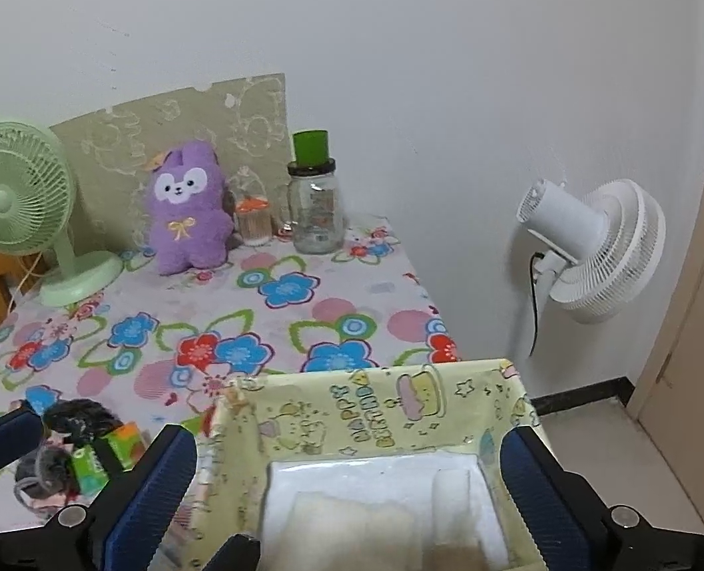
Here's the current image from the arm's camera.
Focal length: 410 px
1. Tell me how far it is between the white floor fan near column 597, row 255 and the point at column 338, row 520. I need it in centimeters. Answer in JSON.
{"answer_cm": 62.1}
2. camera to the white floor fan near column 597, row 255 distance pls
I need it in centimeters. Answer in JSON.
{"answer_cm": 62.2}
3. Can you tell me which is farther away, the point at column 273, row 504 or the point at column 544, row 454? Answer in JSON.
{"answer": "point at column 273, row 504"}
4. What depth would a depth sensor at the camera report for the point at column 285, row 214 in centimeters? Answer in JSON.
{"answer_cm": 73.8}
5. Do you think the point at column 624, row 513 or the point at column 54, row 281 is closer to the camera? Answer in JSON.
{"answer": "point at column 624, row 513"}
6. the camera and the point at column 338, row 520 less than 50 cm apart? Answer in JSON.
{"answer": true}
